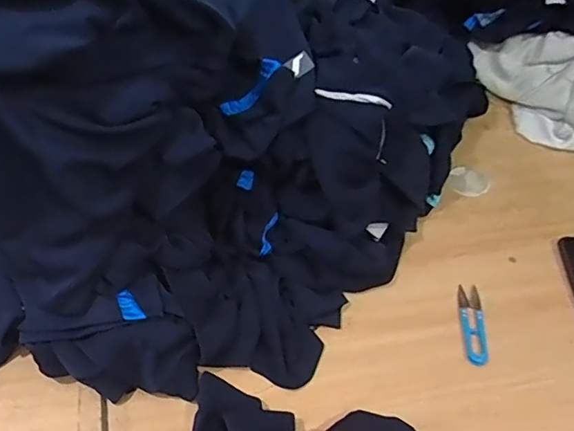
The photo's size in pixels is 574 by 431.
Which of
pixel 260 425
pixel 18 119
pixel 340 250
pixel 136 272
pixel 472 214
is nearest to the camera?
pixel 18 119

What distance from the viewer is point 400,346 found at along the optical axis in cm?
69.4

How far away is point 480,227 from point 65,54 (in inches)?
25.03

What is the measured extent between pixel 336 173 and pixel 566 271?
1.188 ft

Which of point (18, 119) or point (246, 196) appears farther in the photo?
point (246, 196)

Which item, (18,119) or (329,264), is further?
(329,264)

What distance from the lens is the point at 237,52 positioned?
71.1 cm

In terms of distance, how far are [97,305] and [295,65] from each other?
39.3cm

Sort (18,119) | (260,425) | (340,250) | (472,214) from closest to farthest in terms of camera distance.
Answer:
1. (18,119)
2. (260,425)
3. (340,250)
4. (472,214)

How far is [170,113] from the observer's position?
1.930 ft

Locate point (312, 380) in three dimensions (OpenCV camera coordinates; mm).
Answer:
(30, 210, 649)

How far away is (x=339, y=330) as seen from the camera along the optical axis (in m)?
0.70

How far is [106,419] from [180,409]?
0.09 metres

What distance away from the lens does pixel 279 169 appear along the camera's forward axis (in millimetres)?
710

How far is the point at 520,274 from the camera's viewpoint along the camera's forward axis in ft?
2.57

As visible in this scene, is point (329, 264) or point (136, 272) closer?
point (136, 272)

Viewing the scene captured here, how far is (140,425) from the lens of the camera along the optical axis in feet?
1.93

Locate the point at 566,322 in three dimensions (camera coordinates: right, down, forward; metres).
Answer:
(0.363, 0.145, 0.742)

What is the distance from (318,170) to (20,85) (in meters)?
0.38

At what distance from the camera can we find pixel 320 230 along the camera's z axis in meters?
0.72

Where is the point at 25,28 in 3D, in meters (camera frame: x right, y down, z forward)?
(-0.241, -0.172, 0.451)

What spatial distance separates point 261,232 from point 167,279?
0.15m

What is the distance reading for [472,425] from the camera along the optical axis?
0.63 metres
